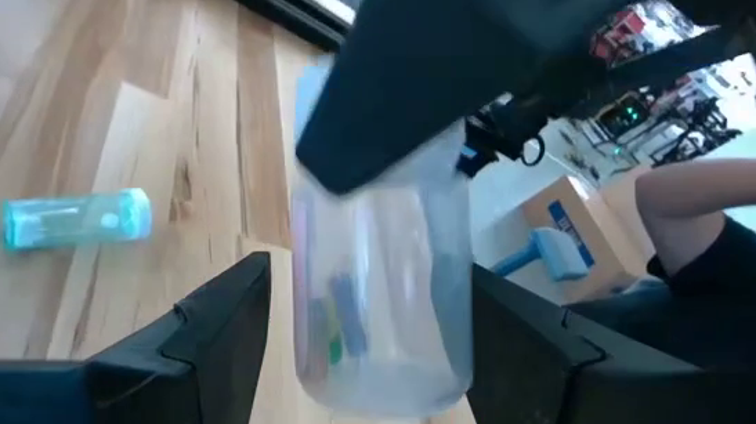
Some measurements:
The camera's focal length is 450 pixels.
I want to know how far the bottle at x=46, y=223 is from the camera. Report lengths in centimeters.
Around 20.6 centimeters
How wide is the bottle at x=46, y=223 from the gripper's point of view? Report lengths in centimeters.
Around 2.2 centimeters
